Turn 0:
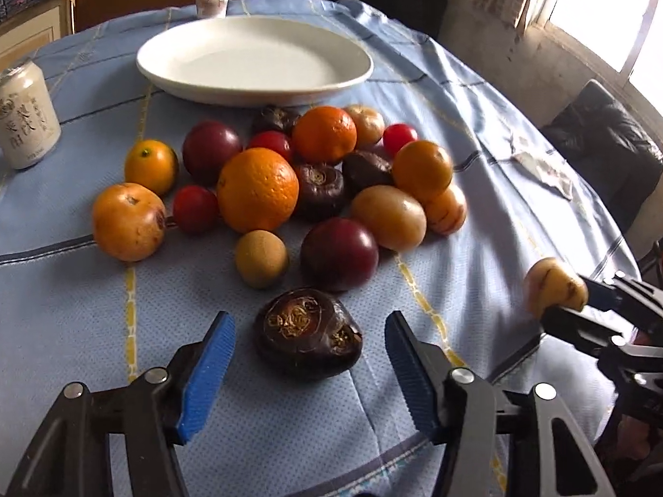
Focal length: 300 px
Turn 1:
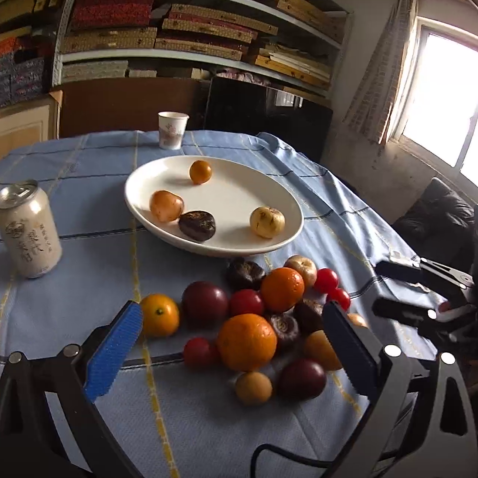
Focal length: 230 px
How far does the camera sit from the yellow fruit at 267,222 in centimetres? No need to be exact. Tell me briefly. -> Depth: 27 centimetres.
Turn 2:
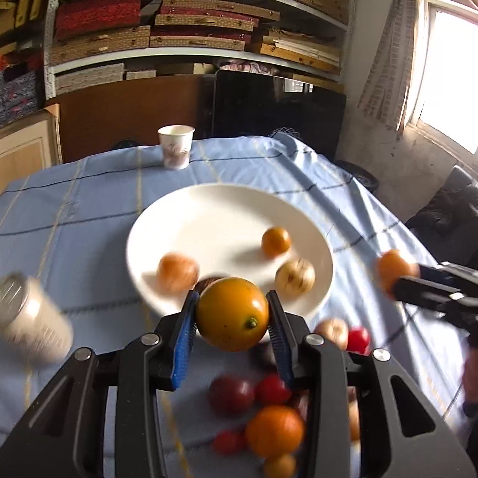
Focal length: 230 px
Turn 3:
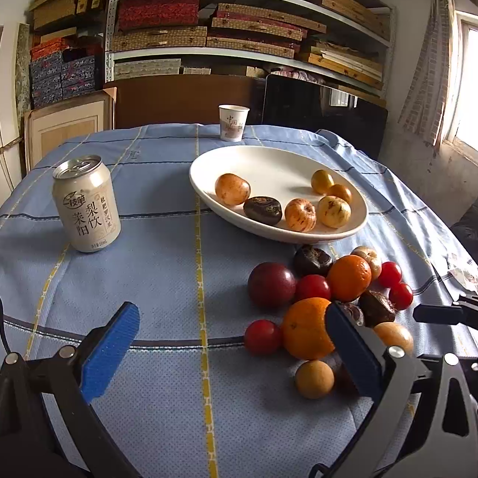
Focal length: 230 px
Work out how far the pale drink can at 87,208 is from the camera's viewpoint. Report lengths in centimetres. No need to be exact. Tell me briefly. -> That's 18 centimetres.
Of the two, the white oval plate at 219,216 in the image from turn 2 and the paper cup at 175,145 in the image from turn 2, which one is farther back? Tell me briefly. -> The paper cup is the more distant one.
